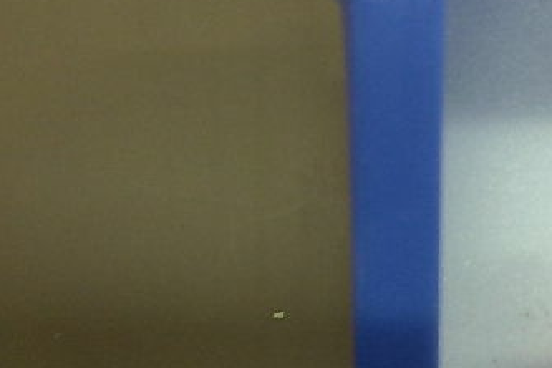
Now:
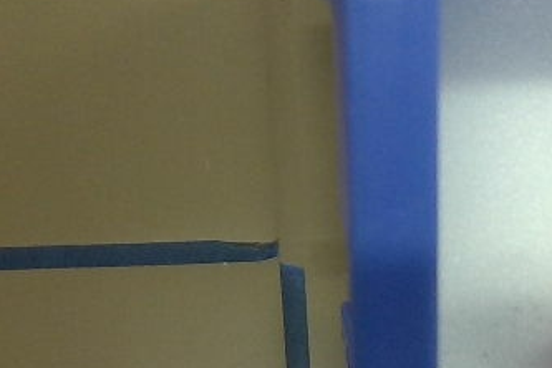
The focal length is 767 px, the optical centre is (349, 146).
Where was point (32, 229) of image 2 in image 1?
out of view
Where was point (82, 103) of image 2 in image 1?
out of view
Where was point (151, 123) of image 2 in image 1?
out of view
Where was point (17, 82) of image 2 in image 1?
out of view
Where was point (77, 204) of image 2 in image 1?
out of view
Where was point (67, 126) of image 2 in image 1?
out of view
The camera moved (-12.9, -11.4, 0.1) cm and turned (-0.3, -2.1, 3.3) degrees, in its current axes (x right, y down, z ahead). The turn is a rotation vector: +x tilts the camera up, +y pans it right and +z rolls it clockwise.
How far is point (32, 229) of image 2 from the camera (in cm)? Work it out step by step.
Same point in image 1: out of view, so can't triangulate
Depth by eye ≈ 31.0 cm
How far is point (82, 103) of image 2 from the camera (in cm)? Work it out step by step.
Same point in image 1: out of view, so can't triangulate
Depth by eye ≈ 29.9 cm
